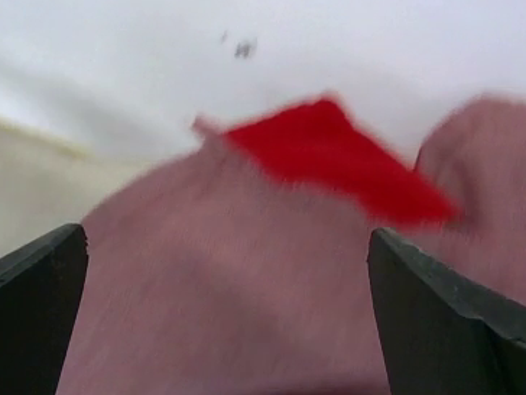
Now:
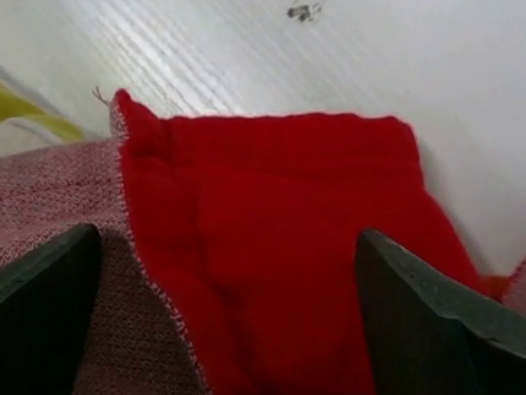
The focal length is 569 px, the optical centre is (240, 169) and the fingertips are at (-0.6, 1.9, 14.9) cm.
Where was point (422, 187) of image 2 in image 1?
[351, 128]
